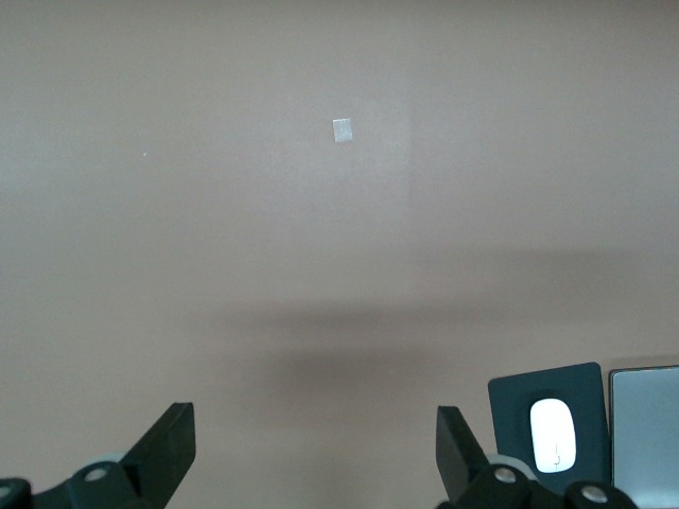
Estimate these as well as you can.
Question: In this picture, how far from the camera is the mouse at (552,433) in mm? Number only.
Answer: 574

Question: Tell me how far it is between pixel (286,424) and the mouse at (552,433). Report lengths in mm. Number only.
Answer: 379

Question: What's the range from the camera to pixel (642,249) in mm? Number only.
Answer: 562

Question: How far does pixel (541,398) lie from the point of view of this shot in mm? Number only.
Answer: 588

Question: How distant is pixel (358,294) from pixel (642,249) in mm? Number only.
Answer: 397

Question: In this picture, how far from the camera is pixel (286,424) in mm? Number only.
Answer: 609

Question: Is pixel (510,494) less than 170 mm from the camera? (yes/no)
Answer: Yes

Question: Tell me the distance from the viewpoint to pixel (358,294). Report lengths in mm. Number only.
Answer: 584

